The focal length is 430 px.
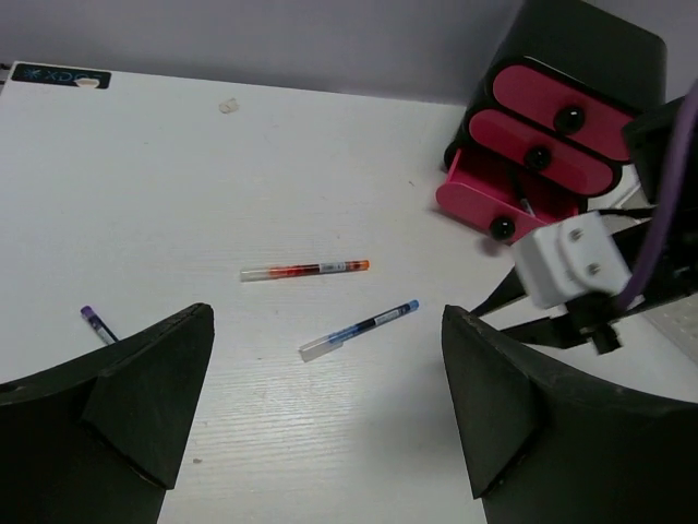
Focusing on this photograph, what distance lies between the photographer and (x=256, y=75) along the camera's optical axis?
2.026 feet

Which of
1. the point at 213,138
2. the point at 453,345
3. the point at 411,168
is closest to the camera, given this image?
the point at 453,345

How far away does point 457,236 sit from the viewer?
1.779 ft

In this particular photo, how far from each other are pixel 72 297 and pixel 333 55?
0.455 metres

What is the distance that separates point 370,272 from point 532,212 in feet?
0.784

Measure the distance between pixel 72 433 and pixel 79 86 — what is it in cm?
61.0

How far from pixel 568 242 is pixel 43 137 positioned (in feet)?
1.827

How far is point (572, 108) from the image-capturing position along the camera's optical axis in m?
0.443

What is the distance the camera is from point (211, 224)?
0.478 metres

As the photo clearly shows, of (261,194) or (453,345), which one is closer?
(453,345)

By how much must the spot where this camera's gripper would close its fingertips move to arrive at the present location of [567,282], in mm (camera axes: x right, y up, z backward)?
(122, 8, -70)

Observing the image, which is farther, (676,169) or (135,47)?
(135,47)

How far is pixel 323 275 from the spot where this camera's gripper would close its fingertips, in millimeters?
324

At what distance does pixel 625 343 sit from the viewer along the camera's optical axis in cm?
51.0

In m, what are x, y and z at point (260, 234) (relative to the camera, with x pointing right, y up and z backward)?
(-0.091, 0.036, -0.484)

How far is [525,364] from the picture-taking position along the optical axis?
0.090m

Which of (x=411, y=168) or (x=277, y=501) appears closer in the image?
(x=277, y=501)

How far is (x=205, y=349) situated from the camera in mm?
142

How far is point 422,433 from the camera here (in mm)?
407

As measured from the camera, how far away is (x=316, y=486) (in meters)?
0.366

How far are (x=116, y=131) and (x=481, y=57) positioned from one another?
51.6 cm

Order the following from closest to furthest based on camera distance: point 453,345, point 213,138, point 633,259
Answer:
1. point 453,345
2. point 633,259
3. point 213,138

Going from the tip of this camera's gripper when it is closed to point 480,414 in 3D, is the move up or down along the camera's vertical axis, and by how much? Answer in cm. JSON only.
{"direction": "down", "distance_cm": 2.0}

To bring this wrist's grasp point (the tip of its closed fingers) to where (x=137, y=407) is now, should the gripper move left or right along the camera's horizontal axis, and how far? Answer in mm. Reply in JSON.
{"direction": "left", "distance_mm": 41}

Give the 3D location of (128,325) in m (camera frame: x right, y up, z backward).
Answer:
(-0.201, -0.056, -0.403)

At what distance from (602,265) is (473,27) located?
49.8cm

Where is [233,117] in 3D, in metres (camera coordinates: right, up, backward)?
(-0.143, 0.198, -0.569)
